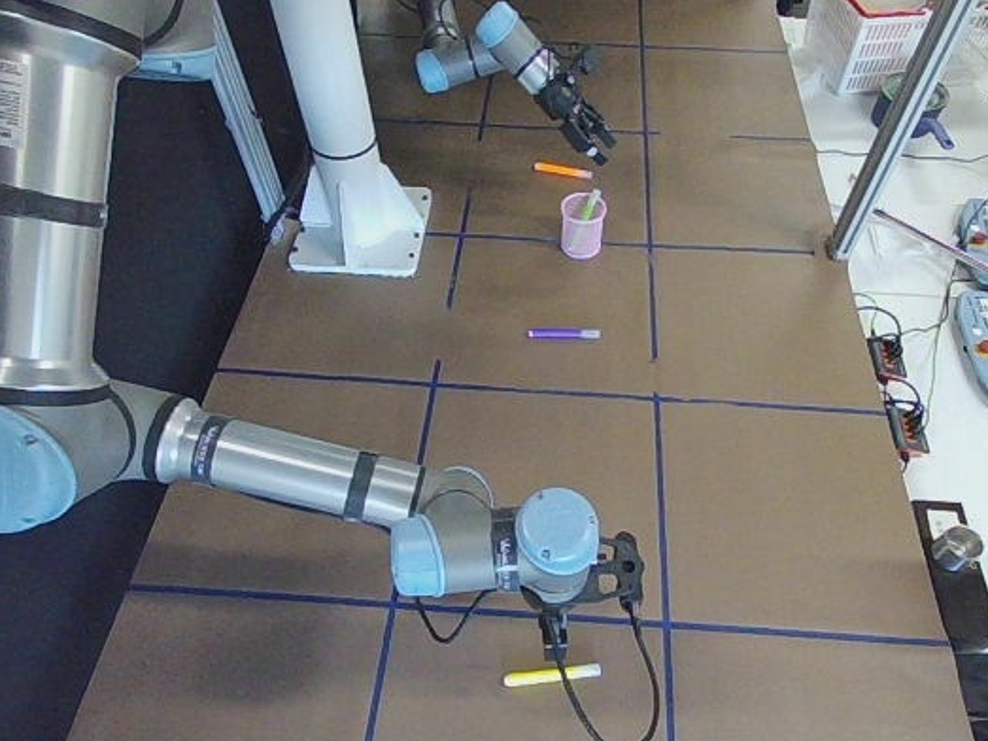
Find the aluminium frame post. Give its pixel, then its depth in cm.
(926, 65), 109.9 cm
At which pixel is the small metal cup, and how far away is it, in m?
(958, 547), 1.093 m
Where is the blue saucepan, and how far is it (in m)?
(928, 127), 1.766 m
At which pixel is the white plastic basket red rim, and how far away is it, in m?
(866, 27), 1.802 m
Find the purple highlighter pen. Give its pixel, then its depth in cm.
(533, 333), 131.9 cm
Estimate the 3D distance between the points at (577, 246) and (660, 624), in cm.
78.3
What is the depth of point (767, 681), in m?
0.961
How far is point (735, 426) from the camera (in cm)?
120.5
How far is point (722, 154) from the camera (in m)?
1.642
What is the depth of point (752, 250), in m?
1.458
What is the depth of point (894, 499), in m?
1.122
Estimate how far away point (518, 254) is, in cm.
144.7
